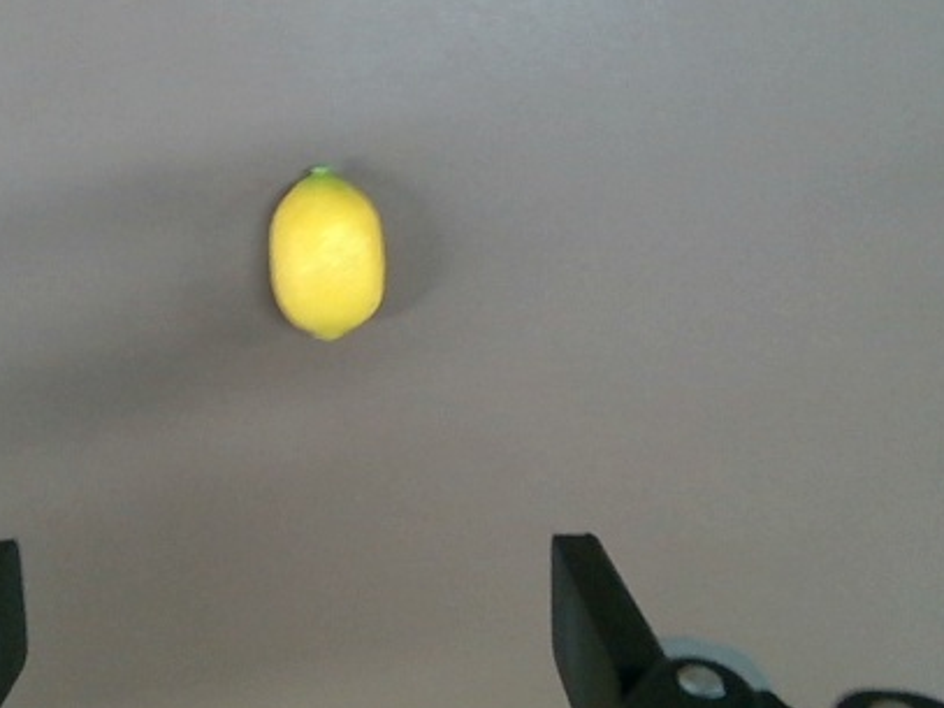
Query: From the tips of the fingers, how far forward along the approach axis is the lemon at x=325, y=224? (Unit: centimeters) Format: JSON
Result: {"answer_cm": 31}
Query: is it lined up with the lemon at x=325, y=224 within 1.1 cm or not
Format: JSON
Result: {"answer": false}
